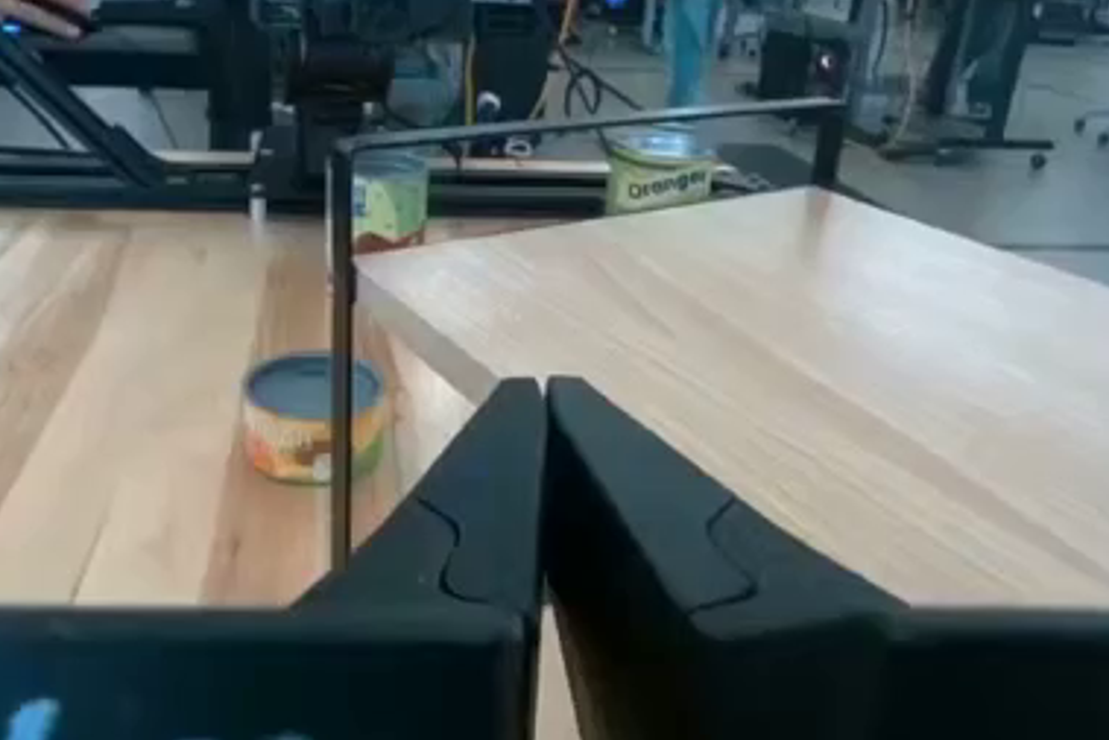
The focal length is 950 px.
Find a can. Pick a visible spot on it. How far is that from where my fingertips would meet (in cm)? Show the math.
Where the fingertips would meet: at (548, 424), depth ≈ 10.9 cm
Can: at (659, 156), depth ≈ 60.2 cm
Forward = object depth - fingertip depth = 60.2 - 10.9 = 49.3 cm
Right of the fingertips ≈ 11.9 cm
Down from the fingertips ≈ -8.5 cm
Straight-line distance = √(forward² + right² + down²) = √(49.3² + 11.9² + (-8.5)²) = 51.4 cm
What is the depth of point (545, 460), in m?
0.083
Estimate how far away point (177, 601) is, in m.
0.342
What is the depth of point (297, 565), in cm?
36.3
